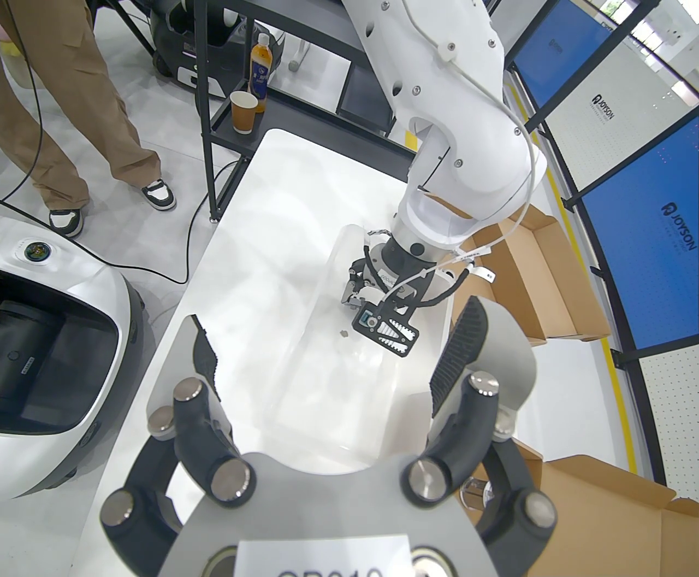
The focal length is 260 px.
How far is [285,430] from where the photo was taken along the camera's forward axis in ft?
1.073

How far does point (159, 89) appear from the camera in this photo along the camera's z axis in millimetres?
1147

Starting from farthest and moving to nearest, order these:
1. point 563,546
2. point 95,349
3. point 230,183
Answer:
point 230,183, point 95,349, point 563,546

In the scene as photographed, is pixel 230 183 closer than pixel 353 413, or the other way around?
pixel 353 413

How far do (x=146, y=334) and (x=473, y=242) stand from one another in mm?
995

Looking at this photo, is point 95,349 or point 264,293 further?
point 95,349

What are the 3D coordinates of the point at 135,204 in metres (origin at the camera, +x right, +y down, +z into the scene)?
(-0.789, -0.298, 0.953)

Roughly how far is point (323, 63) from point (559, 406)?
2374mm

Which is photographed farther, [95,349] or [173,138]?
[173,138]

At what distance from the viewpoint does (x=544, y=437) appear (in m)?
1.179

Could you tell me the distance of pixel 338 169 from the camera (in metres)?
0.538

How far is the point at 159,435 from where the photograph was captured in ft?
0.232

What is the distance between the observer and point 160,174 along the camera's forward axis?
3.123 feet

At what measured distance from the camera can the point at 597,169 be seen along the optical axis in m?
1.986

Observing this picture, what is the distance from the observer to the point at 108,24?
1142 mm

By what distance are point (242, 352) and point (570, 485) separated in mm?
488

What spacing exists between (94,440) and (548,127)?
12.199 feet

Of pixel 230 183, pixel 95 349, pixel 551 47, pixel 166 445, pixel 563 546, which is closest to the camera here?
pixel 166 445

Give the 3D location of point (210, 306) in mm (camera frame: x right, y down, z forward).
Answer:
(-181, 31, 352)

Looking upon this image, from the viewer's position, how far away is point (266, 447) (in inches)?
12.28

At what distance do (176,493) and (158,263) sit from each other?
0.862 m

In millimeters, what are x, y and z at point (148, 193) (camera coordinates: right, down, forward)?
(-721, -332, 934)

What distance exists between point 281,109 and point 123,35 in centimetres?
117.7
